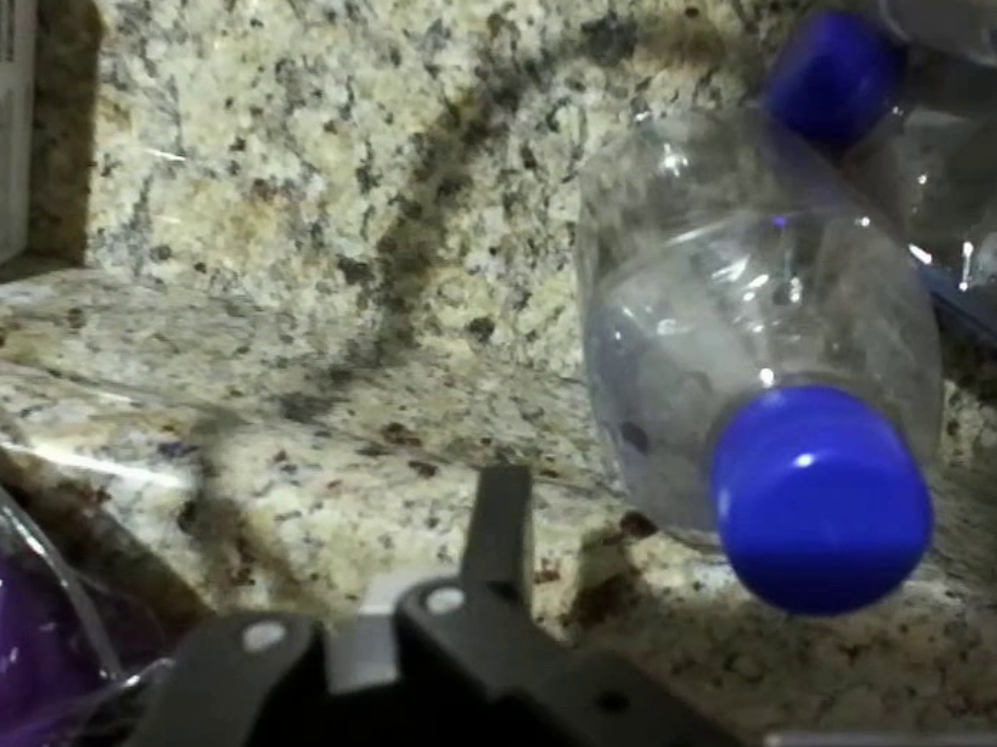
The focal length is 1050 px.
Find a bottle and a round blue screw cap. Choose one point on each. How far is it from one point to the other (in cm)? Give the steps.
Bottle: at (814, 453), depth ≈ 12.0 cm
Round blue screw cap: at (839, 66), depth ≈ 24.6 cm
Difference across the image ≈ 9.1 cm
Depth difference = 24.6 - 12.0 = 12.6 cm
Total distance = √(difference across the image² + depth difference²) = √(9.1² + 12.6²) = 15.5 cm
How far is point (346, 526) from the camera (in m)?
0.212
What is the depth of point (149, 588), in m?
0.215
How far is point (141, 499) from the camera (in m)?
0.207
